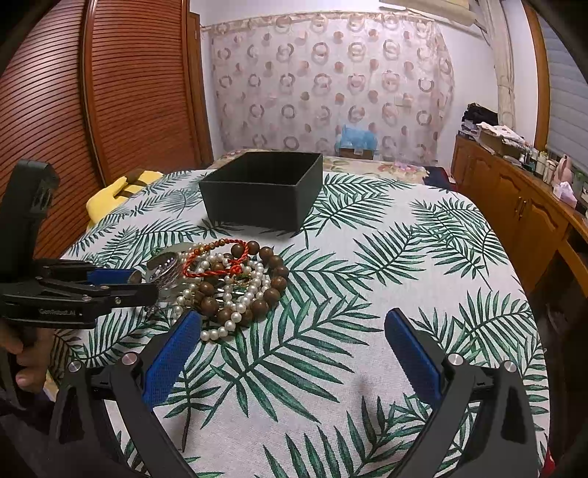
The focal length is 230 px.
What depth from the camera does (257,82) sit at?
1737 mm

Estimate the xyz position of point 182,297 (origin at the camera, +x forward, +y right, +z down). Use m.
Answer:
(0.165, -0.089, 0.040)

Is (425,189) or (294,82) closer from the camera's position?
(425,189)

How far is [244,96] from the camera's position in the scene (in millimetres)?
1846

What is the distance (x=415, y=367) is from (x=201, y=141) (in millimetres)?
1627

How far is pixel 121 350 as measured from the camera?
0.138 metres

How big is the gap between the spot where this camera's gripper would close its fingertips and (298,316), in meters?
0.045

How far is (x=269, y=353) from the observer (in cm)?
14.7

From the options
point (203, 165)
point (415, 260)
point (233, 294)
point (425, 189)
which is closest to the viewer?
point (233, 294)

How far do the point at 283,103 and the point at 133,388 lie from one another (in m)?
2.281

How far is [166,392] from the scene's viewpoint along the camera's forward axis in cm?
6.6

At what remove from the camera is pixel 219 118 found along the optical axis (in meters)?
2.032

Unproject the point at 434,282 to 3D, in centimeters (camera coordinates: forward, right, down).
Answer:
(18.4, 13.5, 3.3)

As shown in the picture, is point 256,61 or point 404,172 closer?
point 404,172

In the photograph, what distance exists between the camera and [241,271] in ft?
0.647

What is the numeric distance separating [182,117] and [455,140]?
2303 millimetres

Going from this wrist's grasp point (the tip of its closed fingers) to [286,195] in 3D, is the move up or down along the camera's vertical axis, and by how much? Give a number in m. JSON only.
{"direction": "up", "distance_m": 0.090}

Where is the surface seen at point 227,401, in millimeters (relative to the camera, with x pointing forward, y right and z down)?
(118, -42, 99)

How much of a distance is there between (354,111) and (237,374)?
2.187 meters

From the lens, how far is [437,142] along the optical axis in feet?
5.383

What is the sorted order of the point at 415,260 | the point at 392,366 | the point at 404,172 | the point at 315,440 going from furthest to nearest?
the point at 404,172, the point at 415,260, the point at 392,366, the point at 315,440

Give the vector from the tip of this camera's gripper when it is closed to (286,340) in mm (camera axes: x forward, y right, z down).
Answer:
(25, -5, 30)

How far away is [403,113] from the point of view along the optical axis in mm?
1604

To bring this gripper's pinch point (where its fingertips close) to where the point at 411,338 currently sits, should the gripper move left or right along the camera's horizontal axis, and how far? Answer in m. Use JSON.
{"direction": "right", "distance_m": 0.048}

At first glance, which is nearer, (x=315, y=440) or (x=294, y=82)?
(x=315, y=440)

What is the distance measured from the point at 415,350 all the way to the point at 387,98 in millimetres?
2192

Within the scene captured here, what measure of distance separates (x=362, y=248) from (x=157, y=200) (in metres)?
0.372
